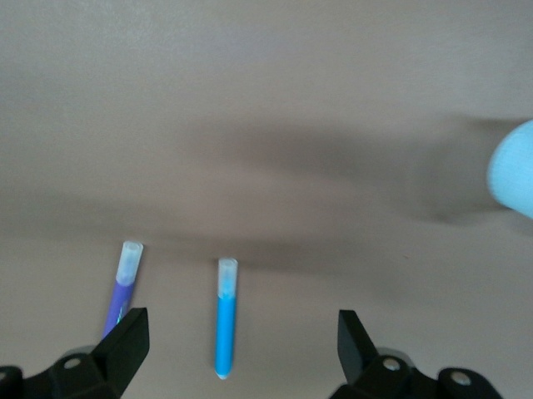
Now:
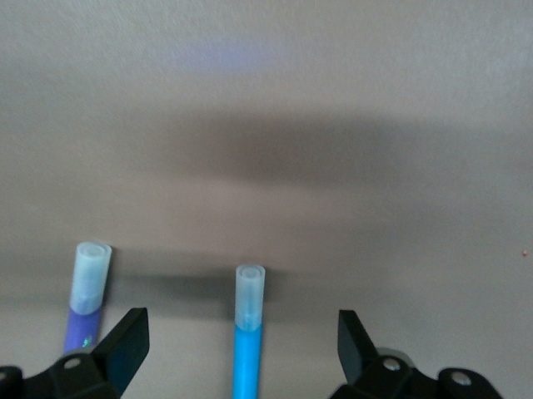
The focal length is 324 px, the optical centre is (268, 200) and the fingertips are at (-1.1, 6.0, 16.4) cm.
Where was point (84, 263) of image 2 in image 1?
[126, 253]
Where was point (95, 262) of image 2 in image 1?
[133, 253]
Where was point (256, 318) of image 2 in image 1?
[232, 292]
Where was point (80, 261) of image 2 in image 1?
[124, 252]
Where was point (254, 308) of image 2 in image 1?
[230, 285]
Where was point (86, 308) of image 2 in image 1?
[125, 281]
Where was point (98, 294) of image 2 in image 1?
[133, 274]
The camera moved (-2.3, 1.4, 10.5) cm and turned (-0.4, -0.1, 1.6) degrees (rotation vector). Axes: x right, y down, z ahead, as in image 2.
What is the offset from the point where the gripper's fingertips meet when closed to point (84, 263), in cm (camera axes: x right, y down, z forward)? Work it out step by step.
In image 1: (126, 253)
Lens distortion: small
With the camera's turn undone = (126, 253) rotated by (0.4, 0.1, -1.6) degrees = (128, 255)
Disparity in x = 128 − 84 = 44 px
Pixels from centre = 128 − 268 = -140 px
Depth = (focal length × move right − pixels from centre × move ahead) ÷ disparity = (324 × (-2.3) − (-140) × 10.5) ÷ 44 = (-745.2 − (-1470)) ÷ 44 = 724.8 ÷ 44 = 16.5 cm
Right of the camera = (x − centre x) × depth ÷ focal length = (84 − 268) × 16.5 ÷ 324 = -9.4 cm
Down from the camera = (y − centre y) × depth ÷ focal length = (263 − 200) × 16.5 ÷ 324 = 3.2 cm
From the fingertips = (right, down, depth) − fingertips = (-9.4, 3.2, 16.5) − (-1.1, 6.0, 16.4) = (-8.3, -2.8, 0.1) cm
Between the fingers? no
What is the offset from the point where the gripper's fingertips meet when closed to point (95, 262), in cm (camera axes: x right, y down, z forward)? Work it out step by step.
In image 1: (133, 253)
Lens distortion: small
With the camera's turn undone = (133, 253) rotated by (0.4, 0.1, -1.6) degrees = (135, 254)
Disparity in x = 135 − 95 = 40 px
Pixels from centre = 135 − 268 = -133 px
Depth = (focal length × move right − pixels from centre × move ahead) ÷ disparity = (324 × (-2.3) − (-133) × 10.5) ÷ 40 = (-745.2 − (-1396.5)) ÷ 40 = 651.3 ÷ 40 = 16.3 cm
Right of the camera ≈ -8.8 cm
Down from the camera ≈ 3.2 cm
From the fingertips = (right, down, depth) − fingertips = (-8.8, 3.2, 16.3) − (-1.1, 6.0, 16.4) = (-7.7, -2.8, -0.1) cm
Between the fingers? no
